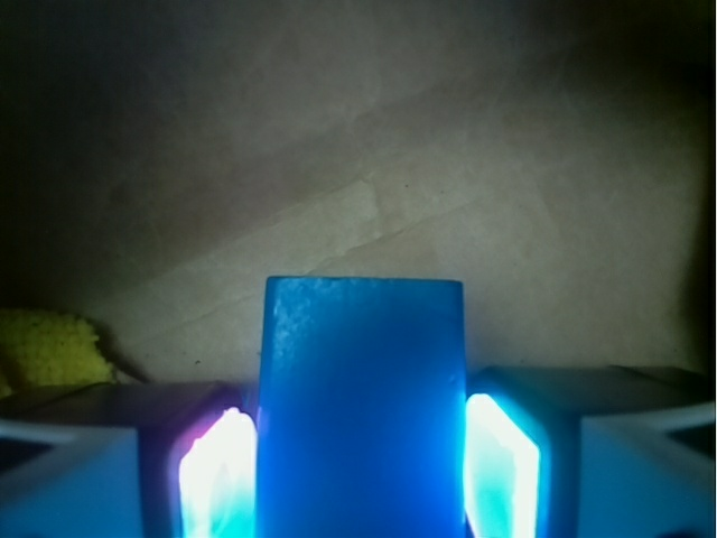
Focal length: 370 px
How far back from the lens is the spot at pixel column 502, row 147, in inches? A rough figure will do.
Somewhere near 3 in.
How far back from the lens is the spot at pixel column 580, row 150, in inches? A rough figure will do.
Somewhere near 3 in.
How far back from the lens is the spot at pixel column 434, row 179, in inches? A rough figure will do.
Somewhere near 3 in.
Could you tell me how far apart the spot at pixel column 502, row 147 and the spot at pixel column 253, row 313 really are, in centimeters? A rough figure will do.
That's roughly 6 cm.
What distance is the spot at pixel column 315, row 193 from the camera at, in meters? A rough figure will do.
0.07 m from the camera.
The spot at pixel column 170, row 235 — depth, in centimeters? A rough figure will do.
Close to 6 cm.
